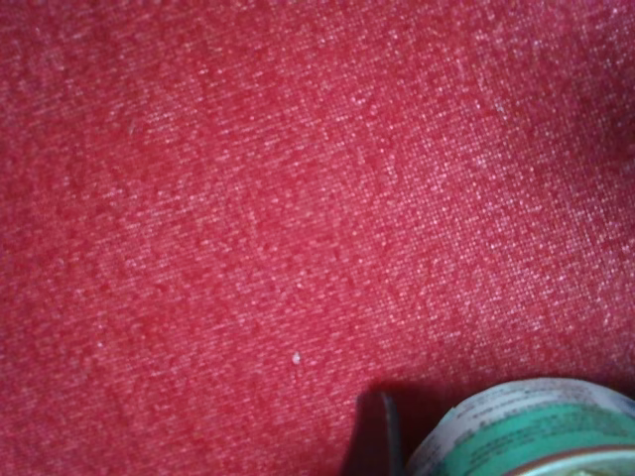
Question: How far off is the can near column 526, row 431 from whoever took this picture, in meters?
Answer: Around 0.099 meters

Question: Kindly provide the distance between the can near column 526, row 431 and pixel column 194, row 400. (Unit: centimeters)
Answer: Around 6.2 centimeters

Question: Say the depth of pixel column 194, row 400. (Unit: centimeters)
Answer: Around 12.0 centimeters

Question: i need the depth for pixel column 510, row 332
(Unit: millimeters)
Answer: Around 115 millimeters

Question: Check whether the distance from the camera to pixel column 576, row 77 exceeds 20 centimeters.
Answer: Nope

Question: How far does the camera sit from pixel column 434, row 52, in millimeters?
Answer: Around 108 millimeters

